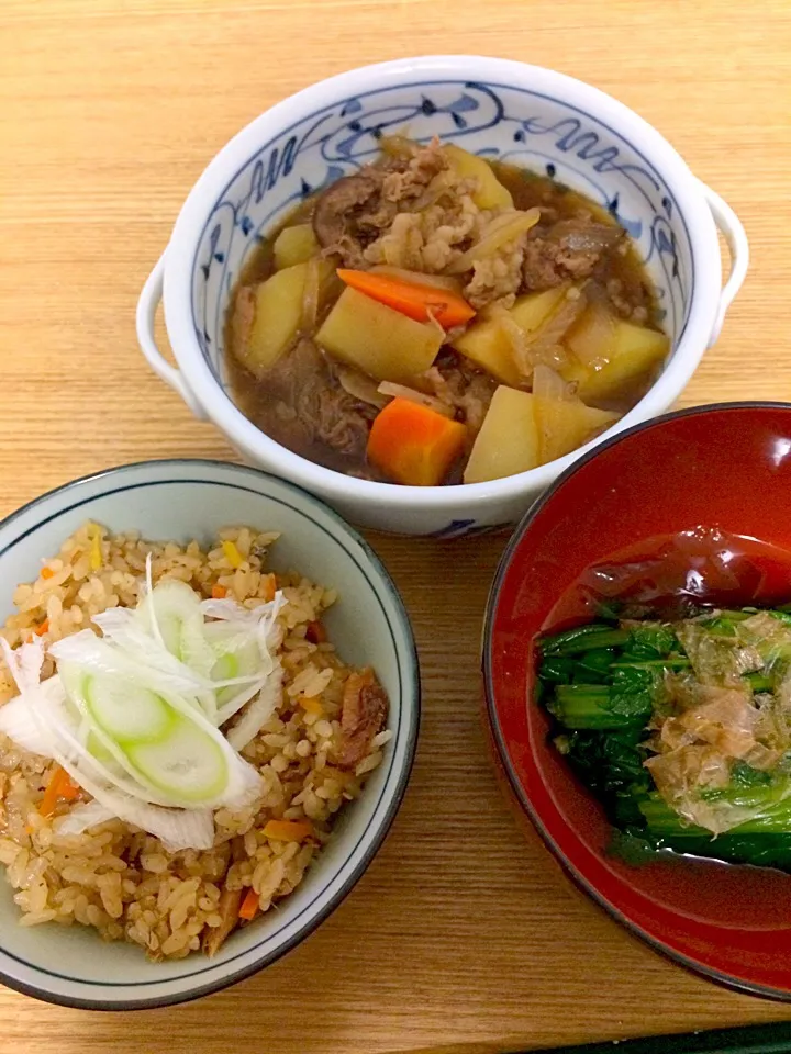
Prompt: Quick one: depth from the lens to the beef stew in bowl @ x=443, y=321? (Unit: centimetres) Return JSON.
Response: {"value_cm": 37.0}

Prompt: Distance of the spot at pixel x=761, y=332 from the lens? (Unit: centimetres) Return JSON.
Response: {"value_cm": 40.7}

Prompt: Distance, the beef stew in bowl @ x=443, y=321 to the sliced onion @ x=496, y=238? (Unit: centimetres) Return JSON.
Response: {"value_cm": 3.2}

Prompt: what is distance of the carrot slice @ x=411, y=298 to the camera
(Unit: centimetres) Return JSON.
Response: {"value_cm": 37.0}

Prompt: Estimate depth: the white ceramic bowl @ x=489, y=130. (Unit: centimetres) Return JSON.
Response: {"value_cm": 39.7}

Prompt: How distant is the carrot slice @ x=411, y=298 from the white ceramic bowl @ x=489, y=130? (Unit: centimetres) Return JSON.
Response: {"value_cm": 6.9}

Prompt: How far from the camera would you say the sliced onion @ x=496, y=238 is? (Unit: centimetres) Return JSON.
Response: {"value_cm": 37.8}

